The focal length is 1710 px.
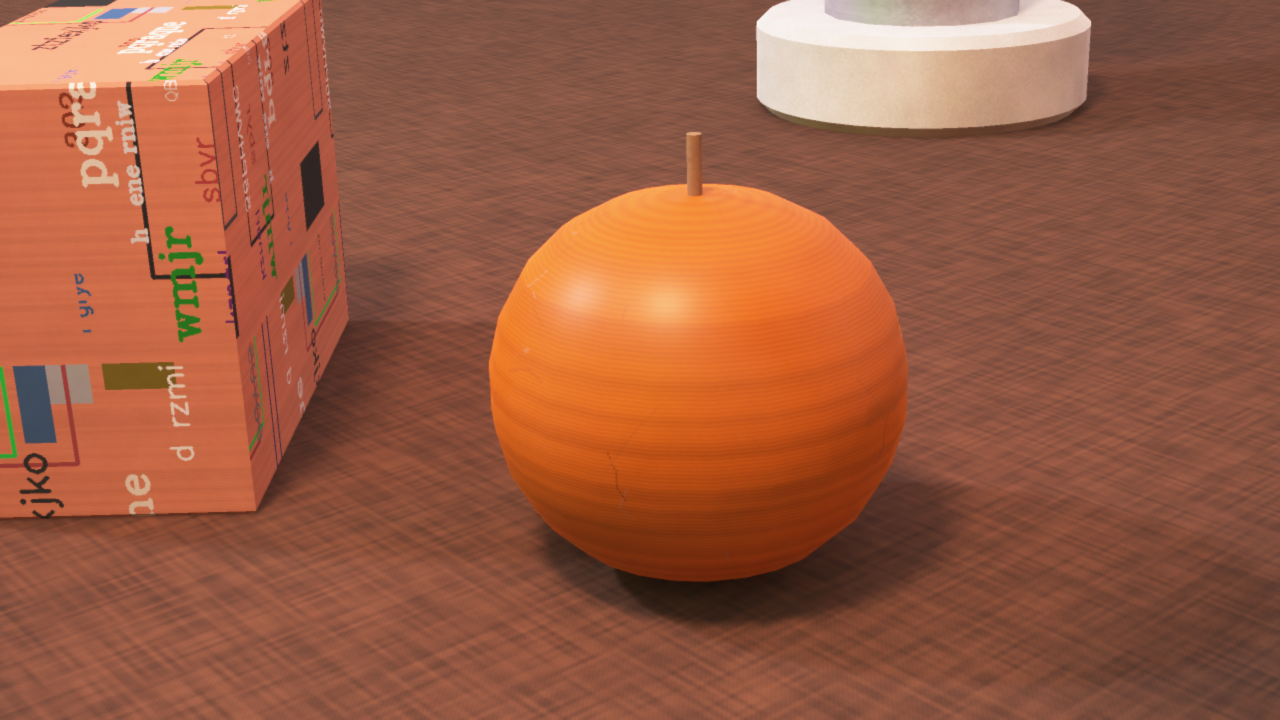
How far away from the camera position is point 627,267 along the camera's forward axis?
0.264 meters

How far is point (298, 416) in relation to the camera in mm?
364

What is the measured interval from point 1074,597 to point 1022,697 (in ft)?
0.112

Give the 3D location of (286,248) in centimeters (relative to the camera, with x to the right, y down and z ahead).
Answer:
(-7.4, -2.3, 35.6)

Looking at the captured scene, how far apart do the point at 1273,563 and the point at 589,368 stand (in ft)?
0.411

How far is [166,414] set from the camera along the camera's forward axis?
316 millimetres

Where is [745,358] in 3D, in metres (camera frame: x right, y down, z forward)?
(0.016, 0.000, 0.258)

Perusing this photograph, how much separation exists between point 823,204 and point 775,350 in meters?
0.268

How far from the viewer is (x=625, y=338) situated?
0.852 feet

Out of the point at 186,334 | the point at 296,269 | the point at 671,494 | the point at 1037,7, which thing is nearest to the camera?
the point at 671,494

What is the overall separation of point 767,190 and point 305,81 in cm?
19.5

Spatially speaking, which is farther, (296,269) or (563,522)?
(296,269)

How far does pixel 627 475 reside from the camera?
0.860ft

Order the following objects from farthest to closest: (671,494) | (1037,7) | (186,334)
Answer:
1. (1037,7)
2. (186,334)
3. (671,494)

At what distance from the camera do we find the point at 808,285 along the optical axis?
0.265 metres

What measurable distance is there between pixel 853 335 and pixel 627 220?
0.040 metres

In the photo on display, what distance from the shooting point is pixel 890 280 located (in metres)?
0.448

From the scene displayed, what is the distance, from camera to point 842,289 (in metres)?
0.269

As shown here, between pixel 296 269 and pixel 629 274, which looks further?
pixel 296 269

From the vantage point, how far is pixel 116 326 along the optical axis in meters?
0.310

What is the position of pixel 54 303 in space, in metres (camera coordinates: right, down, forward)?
(-0.105, -0.010, 0.308)

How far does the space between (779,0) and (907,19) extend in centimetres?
30.7

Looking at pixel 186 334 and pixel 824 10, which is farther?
pixel 824 10
